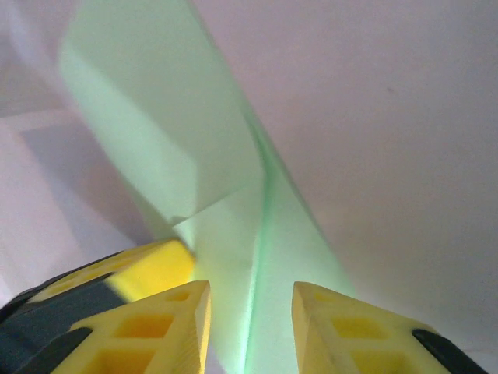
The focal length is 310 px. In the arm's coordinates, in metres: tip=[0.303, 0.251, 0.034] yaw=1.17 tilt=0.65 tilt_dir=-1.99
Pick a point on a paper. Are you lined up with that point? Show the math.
Paper: pixel (233, 210)
Where the gripper would land if lowered vertically: (289, 258)
Error right in the image: about -0.026 m
Error up in the image: about 0.011 m
Image right, in the arm's axes = (cos(yaw), sin(yaw)) = (cos(1.17), sin(1.17)) = (0.390, 0.921)
Image up, in the arm's axes = (-sin(yaw), cos(yaw)) = (-0.921, 0.390)
Move = error right * image right + error up * image up = -0.026 * (0.390, 0.921) + 0.011 * (-0.921, 0.390) = (-0.020, -0.020) m
Target = tip + move = (0.303, 0.251) + (-0.020, -0.020) = (0.283, 0.231) m
Distance to move = sqrt((-0.020)^2 + (-0.020)^2) = 0.028 m
Lined up (within 0.02 m)? 0.028 >= 0.02, so no
